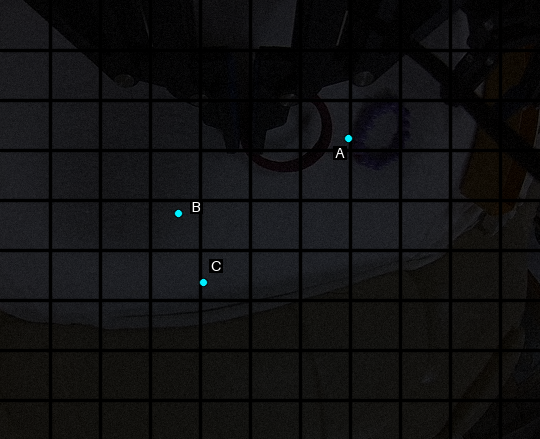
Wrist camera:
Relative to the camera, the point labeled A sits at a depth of 150 mm.
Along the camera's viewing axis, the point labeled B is 146 mm out.
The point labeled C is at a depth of 195 mm.
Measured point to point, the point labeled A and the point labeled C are 159 mm apart.
